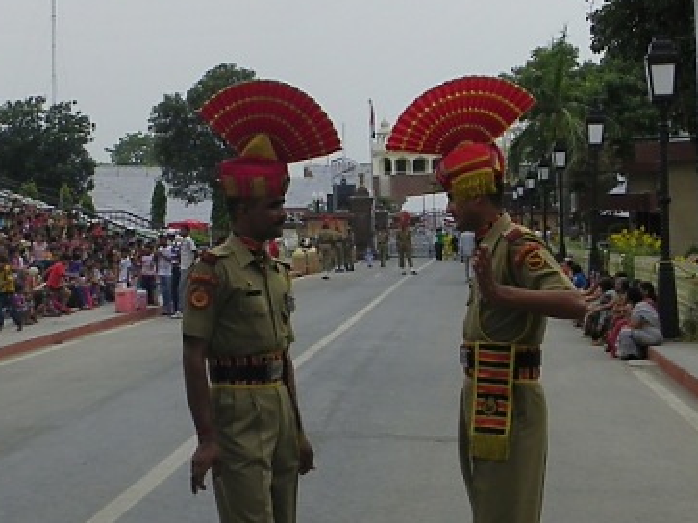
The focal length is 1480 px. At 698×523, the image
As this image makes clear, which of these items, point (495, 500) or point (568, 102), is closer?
point (495, 500)

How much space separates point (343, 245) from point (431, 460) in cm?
5610

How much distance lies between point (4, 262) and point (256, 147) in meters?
22.4

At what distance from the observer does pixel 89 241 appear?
37871 millimetres

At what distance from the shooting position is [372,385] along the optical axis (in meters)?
16.7

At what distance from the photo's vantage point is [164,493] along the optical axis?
383 inches

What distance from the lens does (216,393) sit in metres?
5.33

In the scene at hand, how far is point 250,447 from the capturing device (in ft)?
17.1

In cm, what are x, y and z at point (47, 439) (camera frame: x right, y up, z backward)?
(-254, -150, -1237)

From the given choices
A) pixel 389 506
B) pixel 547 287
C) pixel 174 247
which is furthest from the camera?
pixel 174 247

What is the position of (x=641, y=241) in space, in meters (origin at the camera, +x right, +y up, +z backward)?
(6.48, 0.47, -34.05)

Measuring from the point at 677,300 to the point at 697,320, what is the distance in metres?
1.11

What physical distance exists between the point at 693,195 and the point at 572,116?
36.0 feet

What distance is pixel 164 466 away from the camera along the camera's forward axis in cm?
1078

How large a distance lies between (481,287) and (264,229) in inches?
31.6

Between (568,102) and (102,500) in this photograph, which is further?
(568,102)

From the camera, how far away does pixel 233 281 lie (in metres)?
5.36

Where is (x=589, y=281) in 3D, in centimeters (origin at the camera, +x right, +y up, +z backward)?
(496, -40, -3163)

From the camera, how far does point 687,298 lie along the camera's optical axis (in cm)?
2259

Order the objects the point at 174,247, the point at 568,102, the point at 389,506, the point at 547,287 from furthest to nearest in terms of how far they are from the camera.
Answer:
the point at 568,102, the point at 174,247, the point at 389,506, the point at 547,287

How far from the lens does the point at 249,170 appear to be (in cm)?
540

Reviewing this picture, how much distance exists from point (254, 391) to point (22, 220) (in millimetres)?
33056
